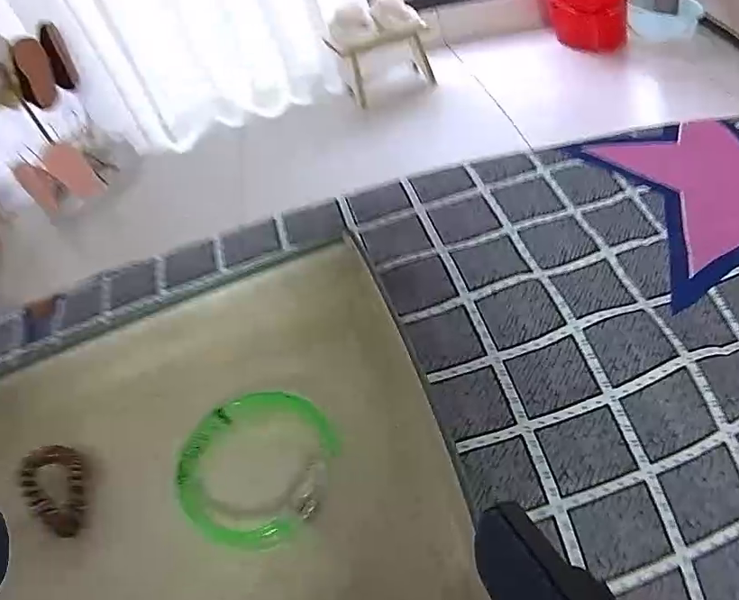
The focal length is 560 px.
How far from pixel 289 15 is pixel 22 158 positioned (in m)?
1.024

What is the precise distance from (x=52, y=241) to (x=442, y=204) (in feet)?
5.147

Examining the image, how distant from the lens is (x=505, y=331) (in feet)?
0.869

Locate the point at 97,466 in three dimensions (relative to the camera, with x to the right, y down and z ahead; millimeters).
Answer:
(-139, 86, 253)

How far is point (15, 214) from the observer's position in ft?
5.652

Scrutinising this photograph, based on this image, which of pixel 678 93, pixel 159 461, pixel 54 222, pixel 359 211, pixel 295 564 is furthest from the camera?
pixel 54 222

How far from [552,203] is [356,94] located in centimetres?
139.3

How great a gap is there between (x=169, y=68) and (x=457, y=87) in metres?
0.878

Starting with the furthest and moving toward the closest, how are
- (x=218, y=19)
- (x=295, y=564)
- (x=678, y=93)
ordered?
(x=218, y=19), (x=678, y=93), (x=295, y=564)

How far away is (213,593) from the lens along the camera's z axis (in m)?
0.199

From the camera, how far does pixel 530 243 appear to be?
0.300 m

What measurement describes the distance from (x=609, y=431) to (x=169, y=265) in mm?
282

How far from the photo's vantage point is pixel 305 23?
154.7cm

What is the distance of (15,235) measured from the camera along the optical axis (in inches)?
63.68

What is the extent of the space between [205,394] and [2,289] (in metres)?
1.535

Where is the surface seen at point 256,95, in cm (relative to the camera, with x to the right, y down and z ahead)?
(-33.9, -66.9, 169.4)

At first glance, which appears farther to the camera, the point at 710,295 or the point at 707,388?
the point at 710,295

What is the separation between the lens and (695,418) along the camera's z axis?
0.211 metres

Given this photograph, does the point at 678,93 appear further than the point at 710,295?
Yes

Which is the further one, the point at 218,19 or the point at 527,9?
the point at 527,9

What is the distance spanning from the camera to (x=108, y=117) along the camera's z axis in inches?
63.88

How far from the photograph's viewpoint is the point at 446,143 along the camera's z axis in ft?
4.516

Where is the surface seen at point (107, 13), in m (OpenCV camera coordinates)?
(-0.724, -0.886, 1.371)
